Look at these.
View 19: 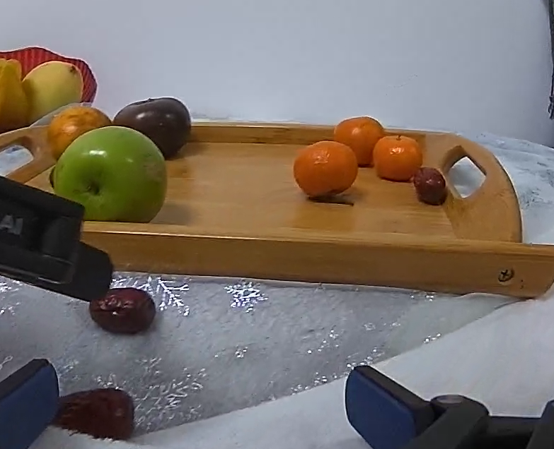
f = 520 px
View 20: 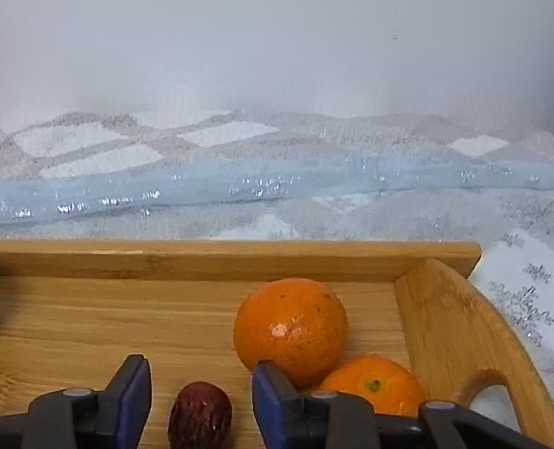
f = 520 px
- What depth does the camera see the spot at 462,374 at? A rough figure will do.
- 182 mm
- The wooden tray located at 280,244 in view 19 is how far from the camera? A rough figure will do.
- 236 mm
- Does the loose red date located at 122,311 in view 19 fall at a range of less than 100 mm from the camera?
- No
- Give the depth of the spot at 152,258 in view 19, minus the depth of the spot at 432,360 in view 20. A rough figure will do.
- 46 mm
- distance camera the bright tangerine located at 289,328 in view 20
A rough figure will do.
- 183 mm
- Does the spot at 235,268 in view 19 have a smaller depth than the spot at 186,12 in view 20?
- Yes
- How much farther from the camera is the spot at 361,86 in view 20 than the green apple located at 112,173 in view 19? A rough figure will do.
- 324 mm
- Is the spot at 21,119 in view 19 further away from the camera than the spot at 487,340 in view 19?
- Yes
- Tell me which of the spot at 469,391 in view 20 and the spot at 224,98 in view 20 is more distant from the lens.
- The spot at 224,98 in view 20
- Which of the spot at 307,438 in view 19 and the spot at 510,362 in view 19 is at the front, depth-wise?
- The spot at 307,438 in view 19
